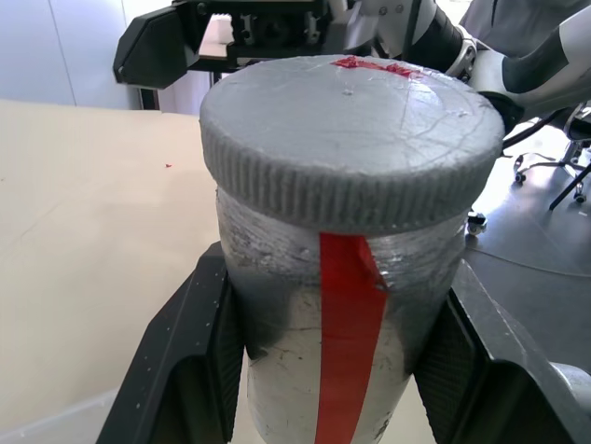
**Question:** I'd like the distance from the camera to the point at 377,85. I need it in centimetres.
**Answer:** It's about 6.8cm away.

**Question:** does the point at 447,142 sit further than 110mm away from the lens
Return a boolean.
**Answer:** False

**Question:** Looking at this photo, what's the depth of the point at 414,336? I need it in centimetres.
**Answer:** Somewhere near 6.7cm.

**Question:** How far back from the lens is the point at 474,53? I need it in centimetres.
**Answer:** That's 31.8cm.

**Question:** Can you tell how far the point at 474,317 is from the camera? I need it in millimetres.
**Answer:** Somewhere near 63mm.

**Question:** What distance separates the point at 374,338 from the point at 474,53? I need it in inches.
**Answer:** The distance is about 13.3in.

